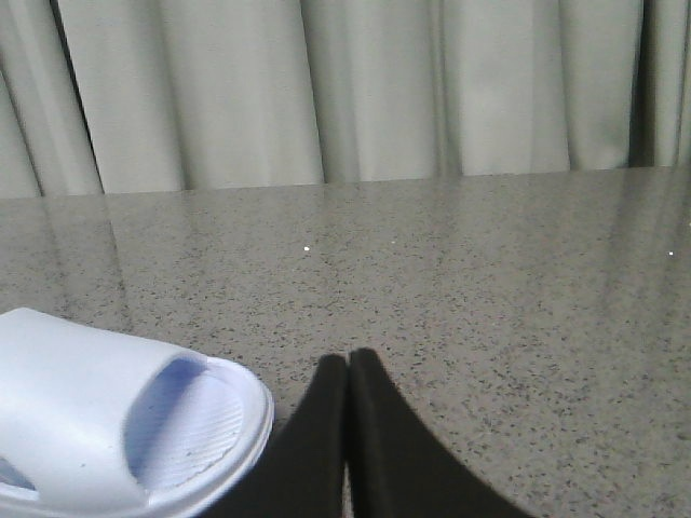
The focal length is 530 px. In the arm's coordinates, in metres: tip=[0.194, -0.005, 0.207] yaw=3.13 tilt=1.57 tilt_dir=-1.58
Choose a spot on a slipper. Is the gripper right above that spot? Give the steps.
Slipper: at (97, 416)
Going straight down, the gripper lands: below the image
Gap right in the image ≈ -0.094 m
Gap up in the image ≈ 0.062 m
Image right, in the arm's axes = (cos(yaw), sin(yaw)) = (cos(3.13), sin(3.13)) = (-1.000, 0.012)
Image up, in the arm's axes = (-sin(yaw), cos(yaw)) = (-0.012, -1.000)
Move = gap right × image right + gap up × image up = -0.094 × (-1.000, 0.012) + 0.062 × (-0.012, -1.000) = (0.093, -0.063) m
Goal = tip + move = (0.194, -0.005) + (0.093, -0.063) = (0.287, -0.068) m
Length of the move = √(0.093² + (-0.063)²) = 0.112 m
Lined up (within 0.02 m)? 0.112 ≥ 0.02, so no
